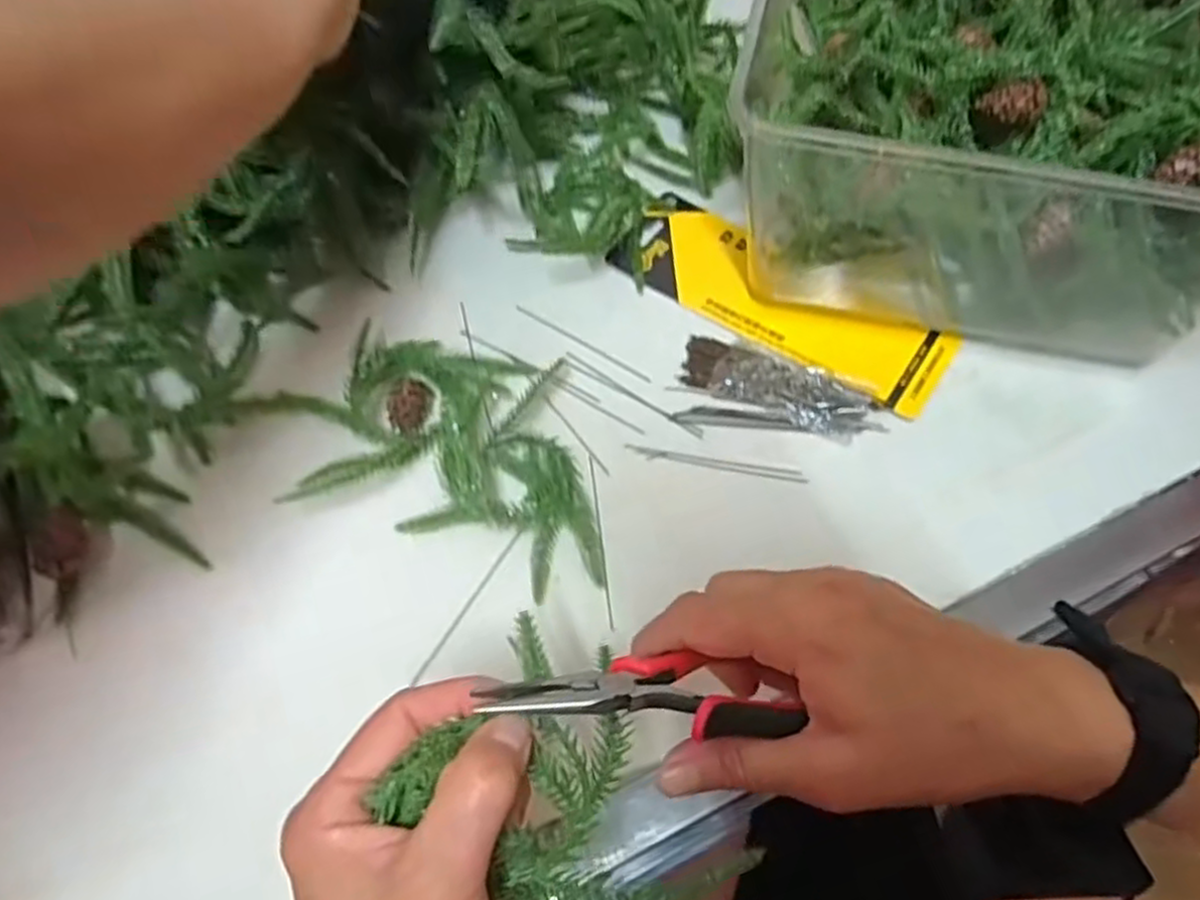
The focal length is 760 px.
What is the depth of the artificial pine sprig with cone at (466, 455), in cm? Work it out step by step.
Opposite edges: (242, 401), (604, 551)
Real span ≈ 21.1 cm
Span in the image = sqrt((604 - 242)^2 + (551 - 401)^2) = 392 px
Distance = focal length * real span / span in the image = 760 * 21.1 / 392 = 40.9 cm
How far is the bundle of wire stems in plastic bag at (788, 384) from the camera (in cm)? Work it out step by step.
Opposite edges: (677, 377), (874, 405)
Real span ≈ 11.8 cm
Span in the image = sqrt((874 - 677)^2 + (405 - 377)^2) = 199 px
Distance = focal length * real span / span in the image = 760 * 11.8 / 199 = 45.1 cm
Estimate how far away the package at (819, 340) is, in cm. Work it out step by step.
Opposite edges: (644, 234), (939, 383)
Real span ≈ 20.9 cm
Span in the image = sqrt((939 - 644)^2 + (383 - 234)^2) = 330 px
Distance = focal length * real span / span in the image = 760 * 20.9 / 330 = 48.1 cm
